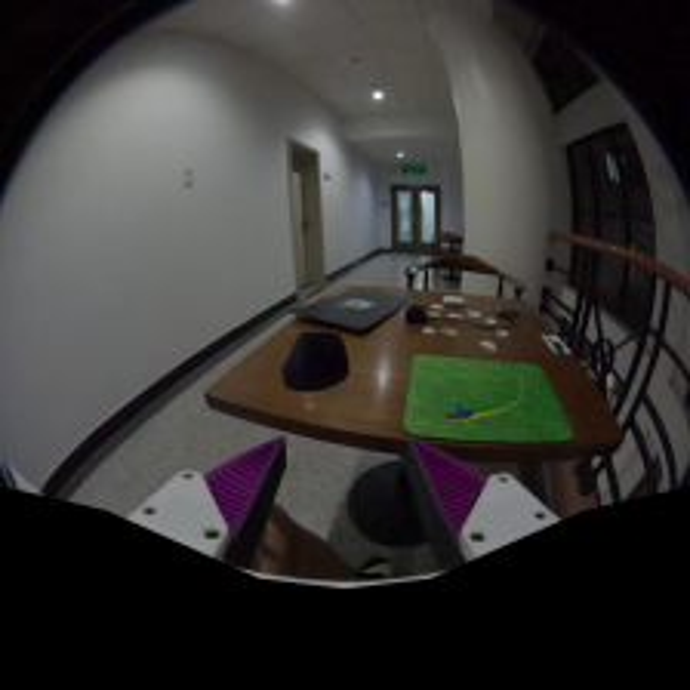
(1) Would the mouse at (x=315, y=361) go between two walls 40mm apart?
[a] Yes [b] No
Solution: b
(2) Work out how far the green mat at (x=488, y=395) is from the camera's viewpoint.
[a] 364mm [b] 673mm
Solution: a
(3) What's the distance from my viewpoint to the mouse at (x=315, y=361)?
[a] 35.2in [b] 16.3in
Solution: b
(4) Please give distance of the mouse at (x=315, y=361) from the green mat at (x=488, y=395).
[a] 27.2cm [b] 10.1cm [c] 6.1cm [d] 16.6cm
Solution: a
